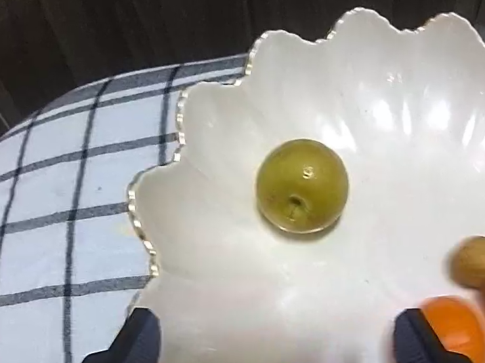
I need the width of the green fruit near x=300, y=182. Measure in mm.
46
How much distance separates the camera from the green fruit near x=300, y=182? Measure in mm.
190
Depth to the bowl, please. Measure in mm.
242
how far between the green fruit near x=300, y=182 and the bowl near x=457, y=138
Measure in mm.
124
